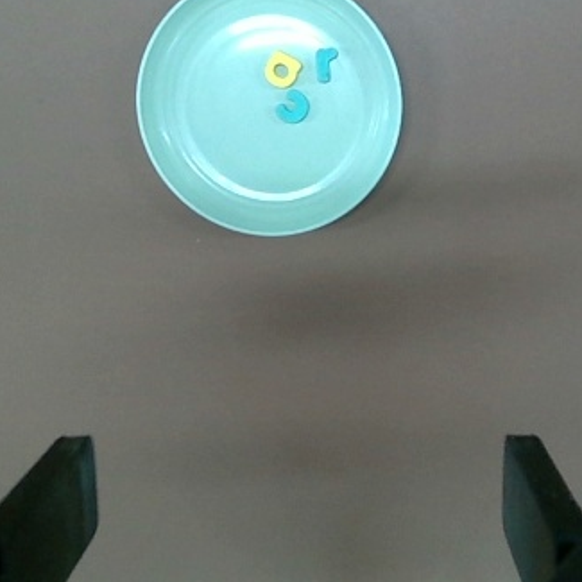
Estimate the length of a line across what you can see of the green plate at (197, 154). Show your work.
Actual size ≈ 19.8 cm
Opposite edges: (136, 102), (403, 102)
Size in the image = 403 − 136 = 267 px
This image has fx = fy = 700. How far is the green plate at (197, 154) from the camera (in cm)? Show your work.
Distance from the camera = focal length × actual size / size in the image = 700 × 19.8 / 267 = 51.9 cm
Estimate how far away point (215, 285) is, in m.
0.566
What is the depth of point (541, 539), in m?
0.120
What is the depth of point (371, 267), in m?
0.558
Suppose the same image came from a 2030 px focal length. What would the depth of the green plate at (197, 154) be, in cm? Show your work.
Distance from the camera = focal length × actual size / size in the image = 2030 × 19.8 / 267 = 150.5 cm
